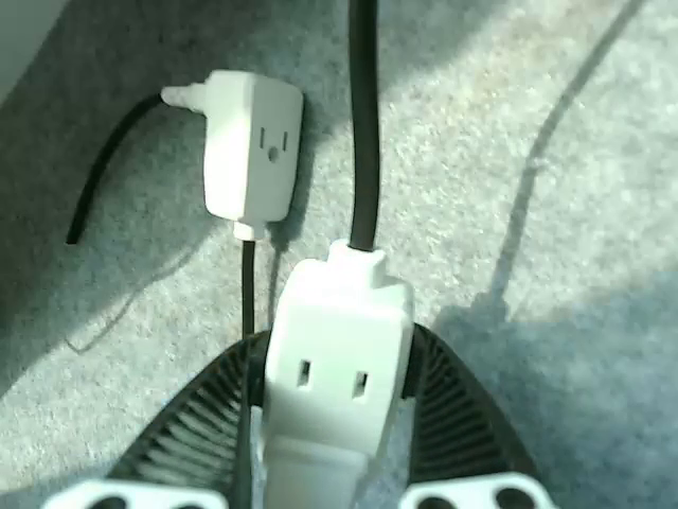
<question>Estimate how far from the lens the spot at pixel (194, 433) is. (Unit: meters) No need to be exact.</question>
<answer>0.09 meters.</answer>
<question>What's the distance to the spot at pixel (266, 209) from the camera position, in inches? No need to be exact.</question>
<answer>6 inches.</answer>
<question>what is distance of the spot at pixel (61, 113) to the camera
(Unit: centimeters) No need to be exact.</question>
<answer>23 centimeters.</answer>
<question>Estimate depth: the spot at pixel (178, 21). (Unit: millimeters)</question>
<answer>183 millimeters.</answer>
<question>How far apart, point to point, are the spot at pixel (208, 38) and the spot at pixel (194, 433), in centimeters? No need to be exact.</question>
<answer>14 centimeters.</answer>
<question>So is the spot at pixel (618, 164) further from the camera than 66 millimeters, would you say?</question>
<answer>Yes.</answer>
